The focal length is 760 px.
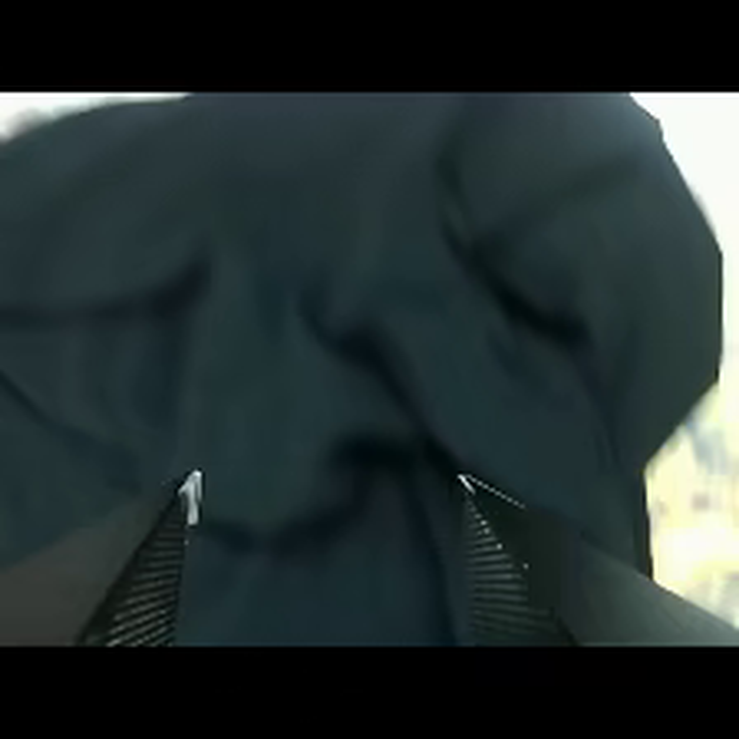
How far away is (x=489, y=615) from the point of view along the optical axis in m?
0.173

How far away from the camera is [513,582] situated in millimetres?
164
